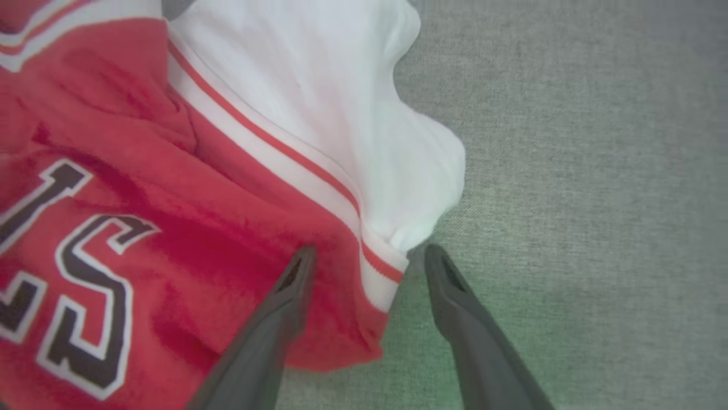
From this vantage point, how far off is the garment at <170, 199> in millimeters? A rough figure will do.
~96mm

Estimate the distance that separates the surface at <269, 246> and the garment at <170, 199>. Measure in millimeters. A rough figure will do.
~38mm

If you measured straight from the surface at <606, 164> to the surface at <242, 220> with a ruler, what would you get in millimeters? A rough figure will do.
~142mm

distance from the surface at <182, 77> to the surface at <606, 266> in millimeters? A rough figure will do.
~180mm

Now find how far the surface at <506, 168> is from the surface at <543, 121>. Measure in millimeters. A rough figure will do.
~27mm

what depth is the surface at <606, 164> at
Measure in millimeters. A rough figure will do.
~111mm

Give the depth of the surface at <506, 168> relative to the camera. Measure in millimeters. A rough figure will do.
~111mm

